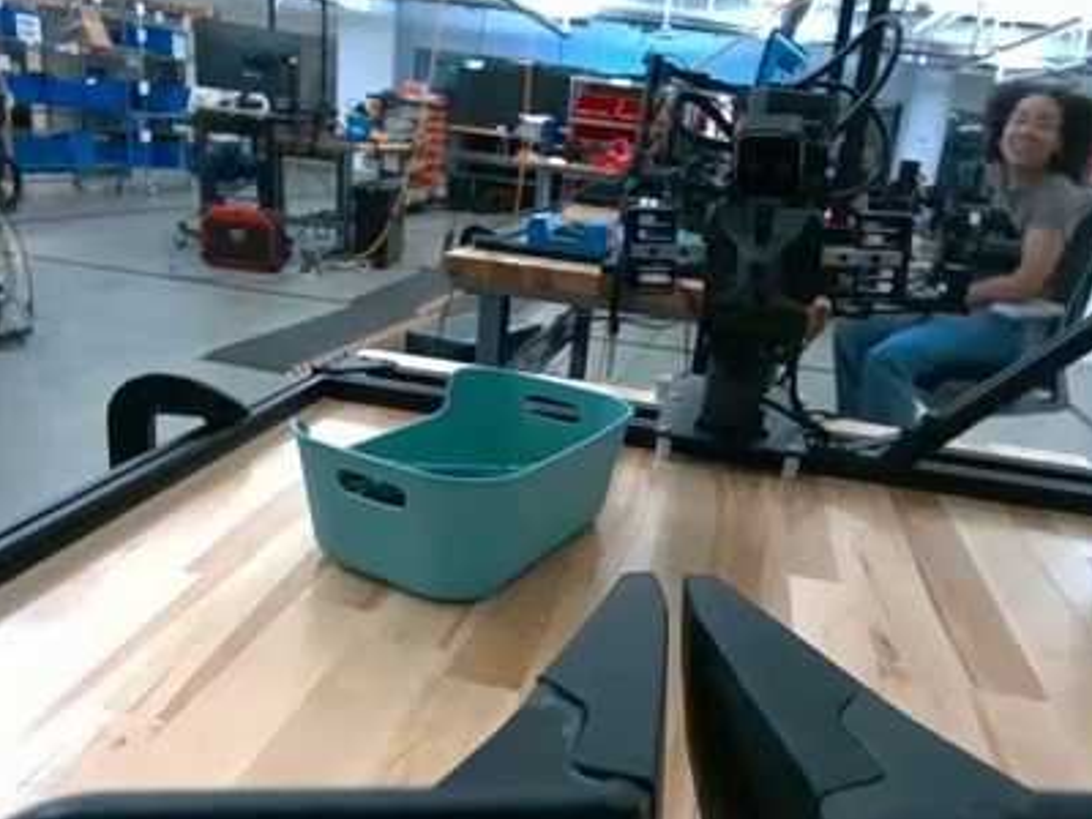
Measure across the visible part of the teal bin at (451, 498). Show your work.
Actual span: about 19.5 cm
Edge pixels: (314, 532), (622, 437)
Span in pixels = sqrt((622 - 314)^2 + (532 - 437)^2) = 322 px
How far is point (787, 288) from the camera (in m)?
0.636
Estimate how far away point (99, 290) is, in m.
4.400
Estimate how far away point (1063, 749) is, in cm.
41.8
